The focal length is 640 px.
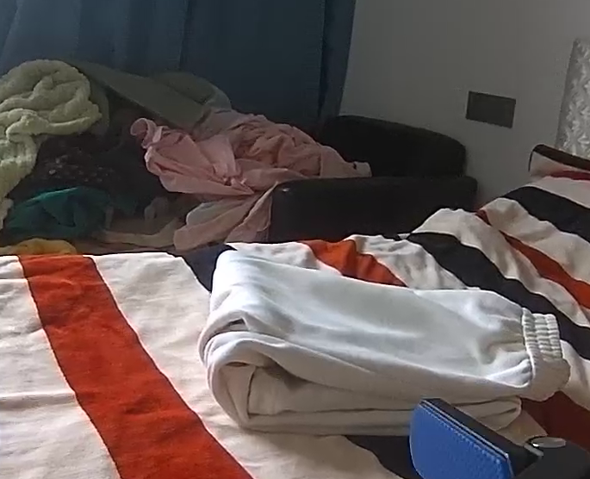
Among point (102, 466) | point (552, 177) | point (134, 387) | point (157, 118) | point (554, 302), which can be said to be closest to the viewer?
point (102, 466)

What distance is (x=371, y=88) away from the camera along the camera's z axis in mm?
2383

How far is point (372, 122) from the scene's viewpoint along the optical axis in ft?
7.518

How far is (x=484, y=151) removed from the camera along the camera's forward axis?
6.544ft

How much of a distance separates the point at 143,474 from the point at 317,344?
19.9 centimetres

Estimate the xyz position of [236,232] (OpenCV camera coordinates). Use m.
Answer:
(-0.140, -0.018, 1.561)

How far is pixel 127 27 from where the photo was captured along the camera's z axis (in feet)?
6.228

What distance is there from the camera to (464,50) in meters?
2.012

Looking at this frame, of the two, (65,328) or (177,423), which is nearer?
(177,423)

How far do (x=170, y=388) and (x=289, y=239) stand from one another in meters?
0.983

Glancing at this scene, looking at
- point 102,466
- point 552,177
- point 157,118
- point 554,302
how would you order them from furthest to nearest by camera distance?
point 157,118 > point 552,177 > point 554,302 > point 102,466

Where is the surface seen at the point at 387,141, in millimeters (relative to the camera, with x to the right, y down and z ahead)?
(321, -335, 2213)

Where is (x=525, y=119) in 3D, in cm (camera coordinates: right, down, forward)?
(70.0, -35.8, 184.5)

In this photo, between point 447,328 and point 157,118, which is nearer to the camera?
point 447,328

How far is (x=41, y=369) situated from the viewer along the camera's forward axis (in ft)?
1.953

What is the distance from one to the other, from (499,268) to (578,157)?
25.18 inches

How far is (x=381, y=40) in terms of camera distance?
7.582 feet

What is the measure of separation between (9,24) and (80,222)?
68.5cm

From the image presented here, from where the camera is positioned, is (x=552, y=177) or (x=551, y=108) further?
(x=551, y=108)

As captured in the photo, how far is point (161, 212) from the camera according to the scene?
158.6 cm

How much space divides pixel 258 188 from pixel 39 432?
3.879 ft

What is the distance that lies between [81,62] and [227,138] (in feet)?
1.629

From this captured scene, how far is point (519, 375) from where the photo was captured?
0.584 m
